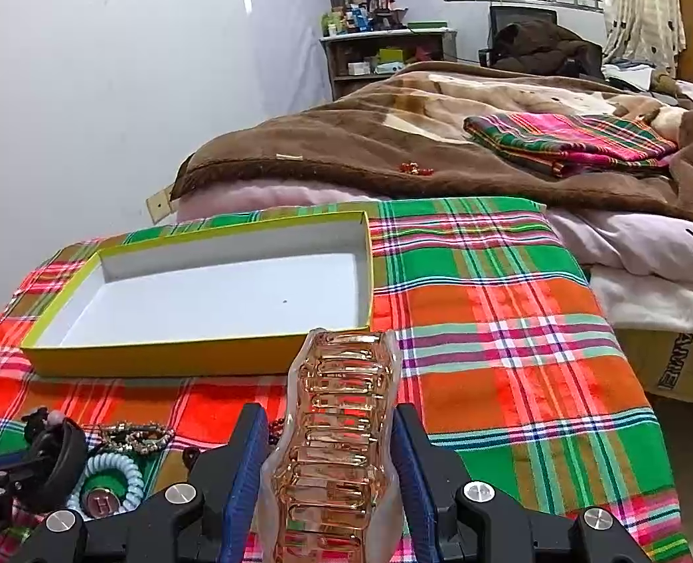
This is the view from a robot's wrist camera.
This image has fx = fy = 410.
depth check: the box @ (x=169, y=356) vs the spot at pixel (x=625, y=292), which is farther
the spot at pixel (x=625, y=292)

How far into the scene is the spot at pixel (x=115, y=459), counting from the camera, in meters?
0.19 m

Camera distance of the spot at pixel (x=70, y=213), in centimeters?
94 cm

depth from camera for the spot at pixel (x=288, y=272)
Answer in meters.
0.34 m

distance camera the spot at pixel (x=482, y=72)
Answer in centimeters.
153 cm

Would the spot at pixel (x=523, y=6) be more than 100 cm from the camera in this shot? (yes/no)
yes

